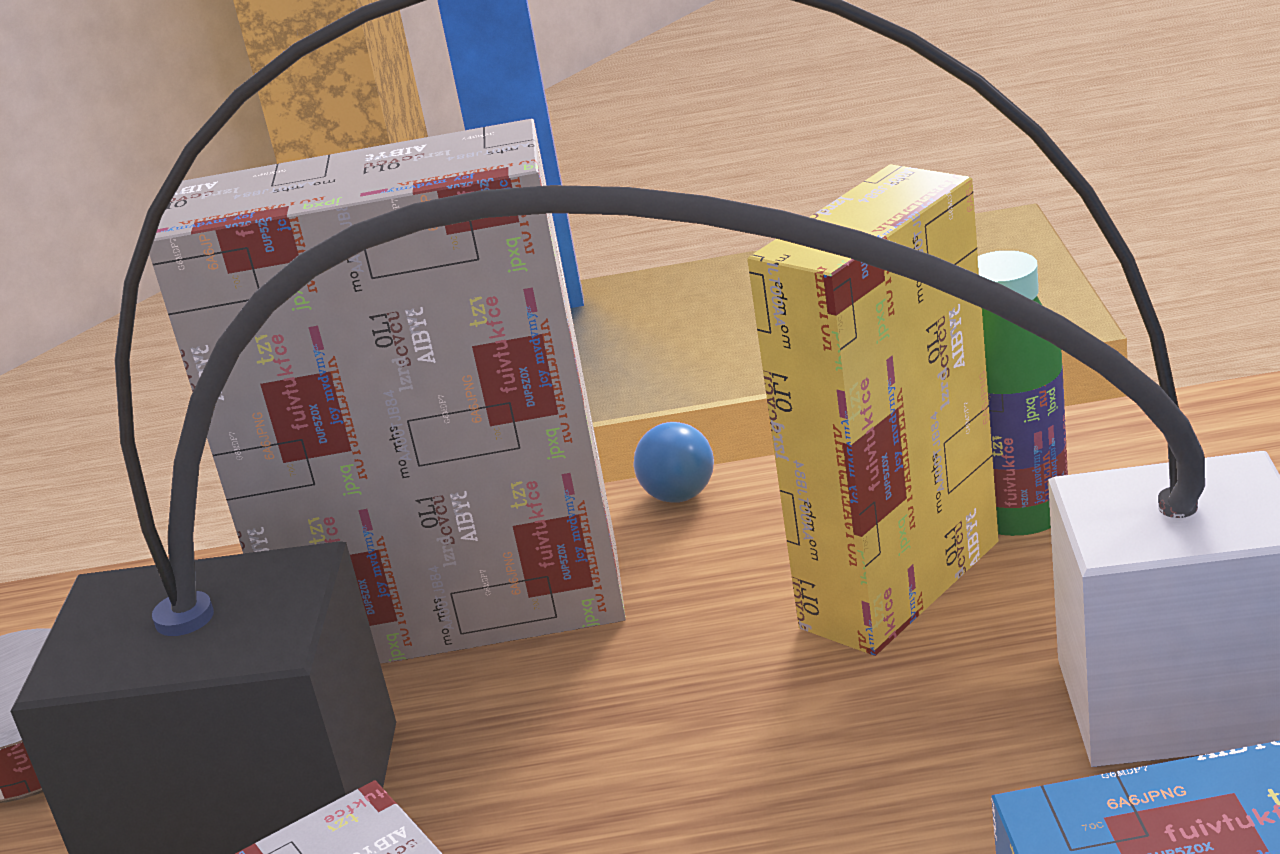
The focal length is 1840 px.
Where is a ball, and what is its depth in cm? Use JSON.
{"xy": [673, 462], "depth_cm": 87.7}
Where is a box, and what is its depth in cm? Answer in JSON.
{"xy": [877, 411], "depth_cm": 72.9}
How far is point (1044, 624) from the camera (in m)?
0.772
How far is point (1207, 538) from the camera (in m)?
0.652
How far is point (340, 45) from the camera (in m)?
3.047
